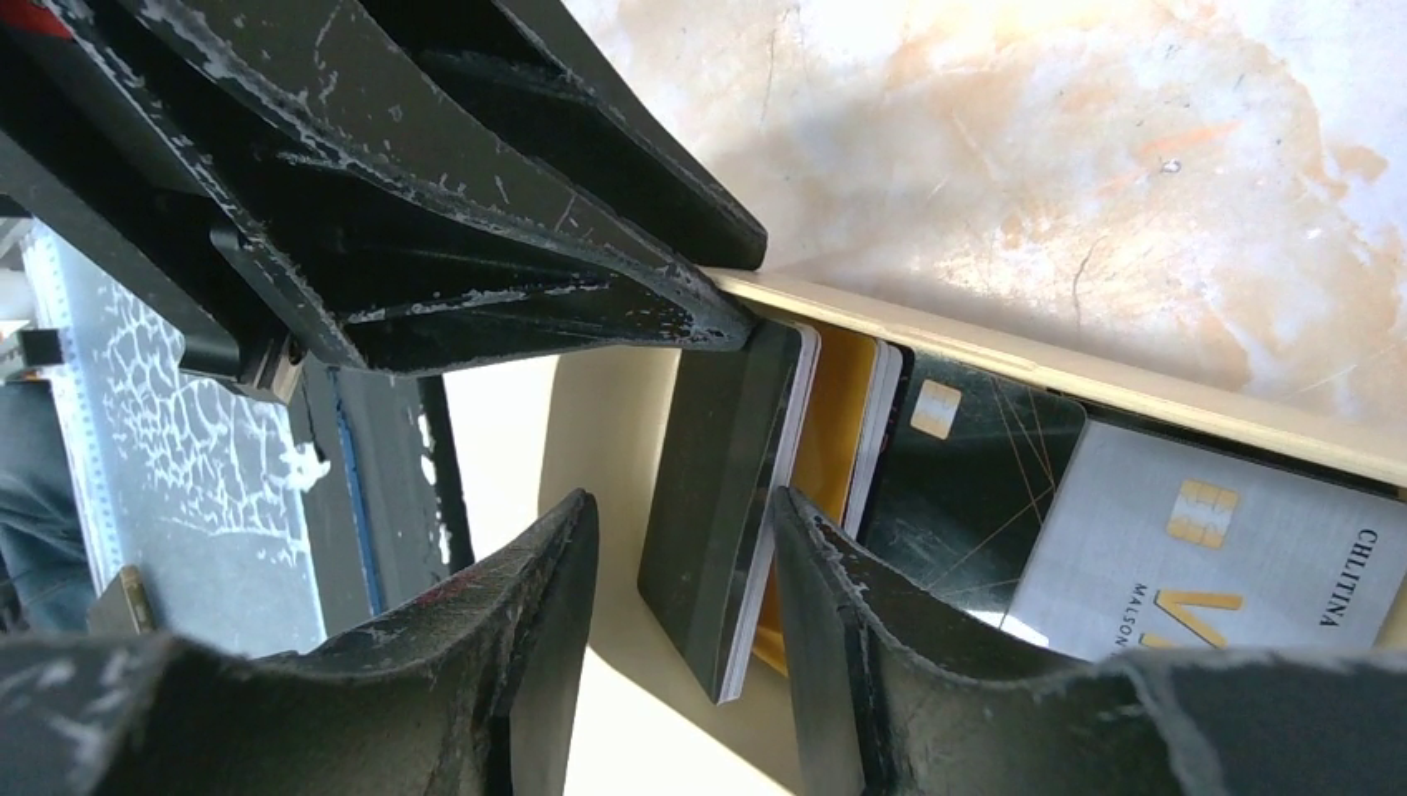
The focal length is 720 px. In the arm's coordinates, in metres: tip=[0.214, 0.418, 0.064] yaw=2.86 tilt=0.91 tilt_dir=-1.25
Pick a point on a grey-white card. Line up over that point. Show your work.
Grey-white card: at (1208, 551)
Going straight down, the gripper lands at: (711, 491)
Offset right in the picture ≈ 0.090 m
Offset up in the picture ≈ -0.002 m
Picture right, in the arm's axes = (cos(yaw), sin(yaw)) = (cos(2.86), sin(2.86)) = (-0.961, 0.278)
Picture up, in the arm's axes = (-sin(yaw), cos(yaw)) = (-0.278, -0.961)
Move = offset right × picture right + offset up × picture up = 0.090 × (-0.961, 0.278) + (-0.002) × (-0.278, -0.961) = (-0.086, 0.027) m
Target = tip + move = (0.214, 0.418) + (-0.086, 0.027) = (0.128, 0.445) m
Distance to move = √((-0.086)² + 0.027²) = 0.090 m
Lined up to begin with (within 0.02 m)? 0.090 ≥ 0.02, so no
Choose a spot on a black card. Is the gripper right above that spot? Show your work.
Black card: at (984, 435)
Going straight down, the gripper lands at: (711, 491)
Offset right in the picture ≈ 0.050 m
Offset up in the picture ≈ 0.014 m
Picture right, in the arm's axes = (cos(yaw), sin(yaw)) = (cos(2.86), sin(2.86)) = (-0.961, 0.278)
Picture up, in the arm's axes = (-sin(yaw), cos(yaw)) = (-0.278, -0.961)
Move = offset right × picture right + offset up × picture up = 0.050 × (-0.961, 0.278) + 0.014 × (-0.278, -0.961) = (-0.052, 0.000) m
Target = tip + move = (0.214, 0.418) + (-0.052, 0.000) = (0.162, 0.418) m
Distance to move = √((-0.052)² + 0.000²) = 0.052 m
Lined up (within 0.02 m)? 0.052 ≥ 0.02, so no
